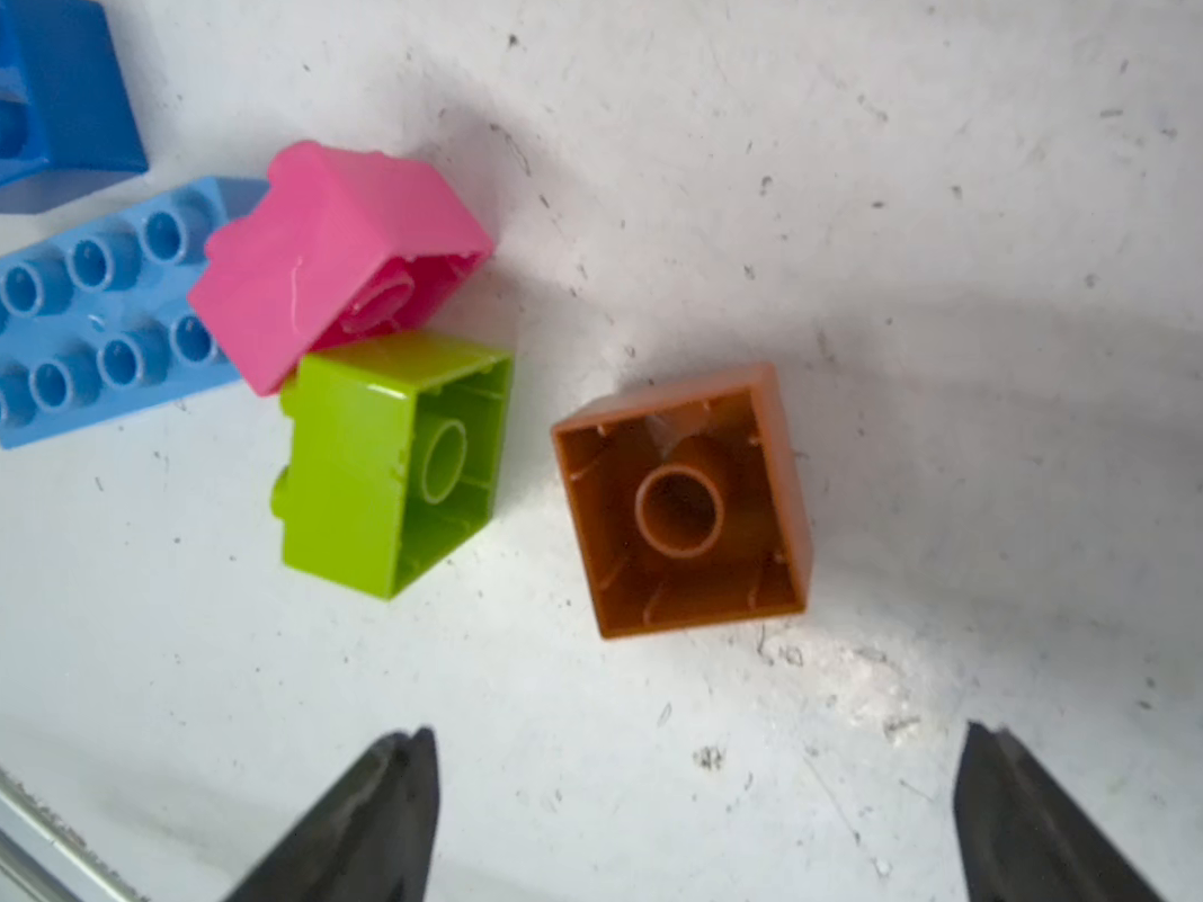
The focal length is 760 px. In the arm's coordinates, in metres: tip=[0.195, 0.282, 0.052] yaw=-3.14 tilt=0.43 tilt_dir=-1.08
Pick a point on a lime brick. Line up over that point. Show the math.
Lime brick: pixel (394, 464)
Going straight down, the gripper lands at: (750, 632)
Offset right in the picture ≈ -0.048 m
Offset up in the picture ≈ 0.033 m
Picture right, in the arm's axes = (cos(yaw), sin(yaw)) = (cos(-3.14), sin(-3.14)) = (-1.000, -0.002)
Picture up, in the arm's axes = (-sin(yaw), cos(yaw)) = (0.002, -1.000)
Move = offset right · picture right + offset up · picture up = -0.048 · (-1.000, -0.002) + 0.033 · (0.002, -1.000) = (0.048, -0.033) m
Target = tip + move = (0.195, 0.282) + (0.048, -0.033) = (0.243, 0.249) m
Distance to move = √(0.048² + (-0.033)²) = 0.058 m
Lined up before the move (within 0.02 m)? 0.058 ≥ 0.02, so no
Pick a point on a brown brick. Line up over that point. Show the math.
Brown brick: pixel (682, 500)
Going straight down, the gripper lands at: (750, 632)
Offset right in the picture ≈ -0.009 m
Offset up in the picture ≈ 0.026 m
Picture right, in the arm's axes = (cos(yaw), sin(yaw)) = (cos(-3.14), sin(-3.14)) = (-1.000, -0.002)
Picture up, in the arm's axes = (-sin(yaw), cos(yaw)) = (0.002, -1.000)
Move = offset right · picture right + offset up · picture up = -0.009 · (-1.000, -0.002) + 0.026 · (0.002, -1.000) = (0.009, -0.026) m
Target = tip + move = (0.195, 0.282) + (0.009, -0.026) = (0.204, 0.256) m
Distance to move = √(0.009² + (-0.026)²) = 0.028 m
Lined up before the move (within 0.02 m)? 0.028 ≥ 0.02, so no
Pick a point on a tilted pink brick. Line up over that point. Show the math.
Tilted pink brick: pixel (337, 260)
Going straight down, the gripper lands at: (750, 632)
Offset right in the picture ≈ -0.055 m
Offset up in the picture ≈ 0.060 m
Picture right, in the arm's axes = (cos(yaw), sin(yaw)) = (cos(-3.14), sin(-3.14)) = (-1.000, -0.002)
Picture up, in the arm's axes = (-sin(yaw), cos(yaw)) = (0.002, -1.000)
Move = offset right · picture right + offset up · picture up = -0.055 · (-1.000, -0.002) + 0.060 · (0.002, -1.000) = (0.055, -0.060) m
Target = tip + move = (0.195, 0.282) + (0.055, -0.060) = (0.250, 0.222) m
Distance to move = √(0.055² + (-0.060)²) = 0.081 m
Lined up before the move (within 0.02 m)? 0.081 ≥ 0.02, so no
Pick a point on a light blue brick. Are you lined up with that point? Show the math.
Light blue brick: pixel (83, 318)
Going straight down, the gripper lands at: (750, 632)
Offset right in the picture ≈ -0.115 m
Offset up in the picture ≈ 0.050 m
Picture right, in the arm's axes = (cos(yaw), sin(yaw)) = (cos(-3.14), sin(-3.14)) = (-1.000, -0.002)
Picture up, in the arm's axes = (-sin(yaw), cos(yaw)) = (0.002, -1.000)
Move = offset right · picture right + offset up · picture up = -0.115 · (-1.000, -0.002) + 0.050 · (0.002, -1.000) = (0.115, -0.050) m
Target = tip + move = (0.195, 0.282) + (0.115, -0.050) = (0.310, 0.232) m
Distance to move = √(0.115² + (-0.050)²) = 0.125 m
Lined up (within 0.02 m)? 0.125 ≥ 0.02, so no
